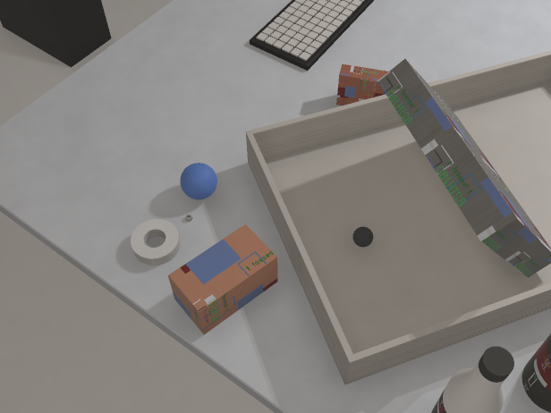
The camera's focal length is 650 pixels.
Operator: Say the depth of the box at [358, 84].
a) 152 cm
b) 300 cm
c) 108 cm
d) 214 cm
Robot: c
Operator: Determine whether the keyboard at [314, 21] is located at a distance greater than 89 cm from the camera.
a) Yes
b) No
Robot: a
Operator: Estimate depth: pixel [453, 137].
a) 795 cm
b) 83 cm
c) 374 cm
d) 176 cm
Robot: b
